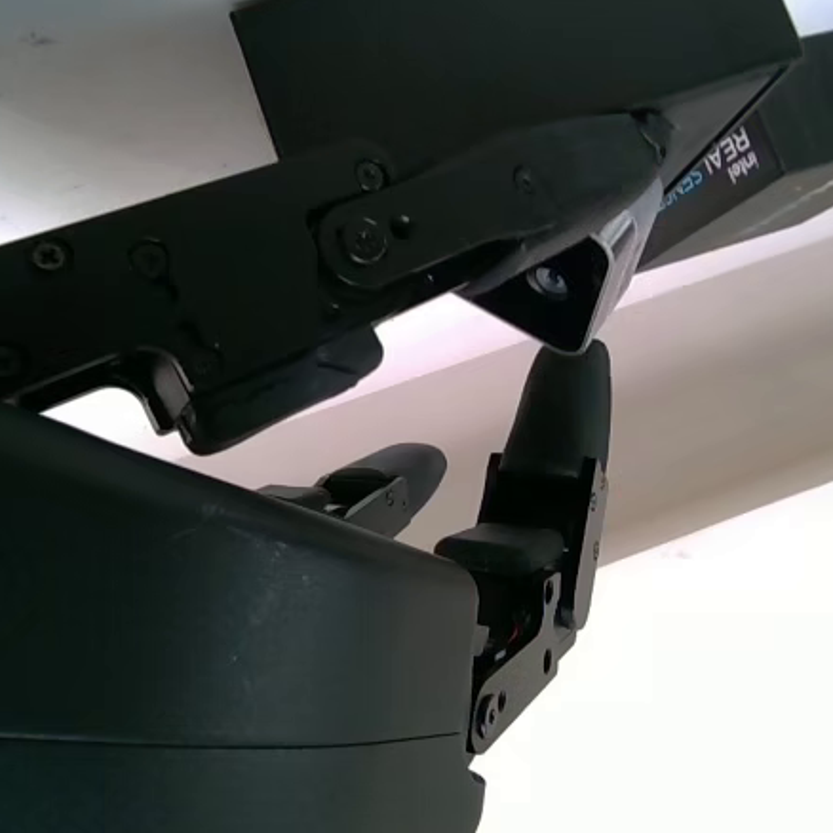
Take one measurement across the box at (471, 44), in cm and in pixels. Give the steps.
True size ≈ 9.5 cm
Edges: (249, 73), (781, 5)
Size in pixels = sqrt((781 - 249)^2 + (73 - 5)^2) = 536 px
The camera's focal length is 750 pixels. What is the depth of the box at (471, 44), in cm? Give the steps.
Distance = focal length * true size / size in pixels = 750 * 9.5 / 536 = 13.3 cm
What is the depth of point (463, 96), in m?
0.126
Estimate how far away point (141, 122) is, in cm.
14.6
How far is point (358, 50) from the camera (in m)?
0.127
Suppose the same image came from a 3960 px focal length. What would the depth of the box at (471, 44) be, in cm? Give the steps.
Distance = focal length * true size / size in pixels = 3960 * 9.5 / 536 = 70.2 cm
